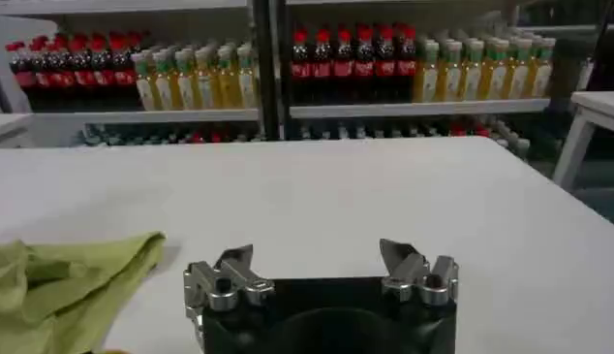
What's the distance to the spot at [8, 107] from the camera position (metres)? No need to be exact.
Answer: 1.81 metres
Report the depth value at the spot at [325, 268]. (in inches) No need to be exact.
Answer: 13 inches
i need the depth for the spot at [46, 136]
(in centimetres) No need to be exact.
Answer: 139 centimetres
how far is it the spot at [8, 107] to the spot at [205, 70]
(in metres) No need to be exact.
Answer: 1.50 metres
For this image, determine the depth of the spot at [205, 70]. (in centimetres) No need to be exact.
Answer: 111 centimetres
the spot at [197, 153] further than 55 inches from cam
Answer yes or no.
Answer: no
